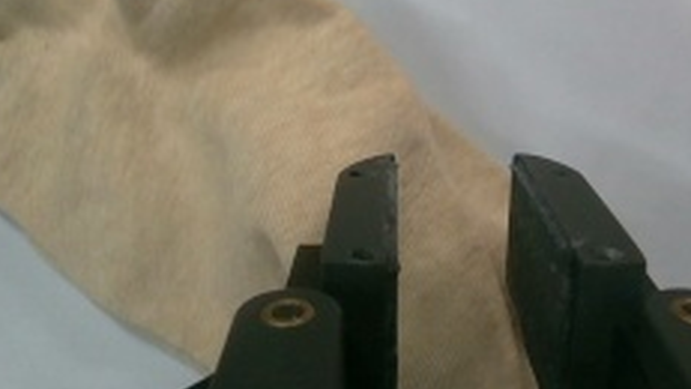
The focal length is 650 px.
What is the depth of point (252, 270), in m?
0.122
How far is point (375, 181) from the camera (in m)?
0.095
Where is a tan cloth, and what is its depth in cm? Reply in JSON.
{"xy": [169, 91], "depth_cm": 14.2}
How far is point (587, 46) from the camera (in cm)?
14.7
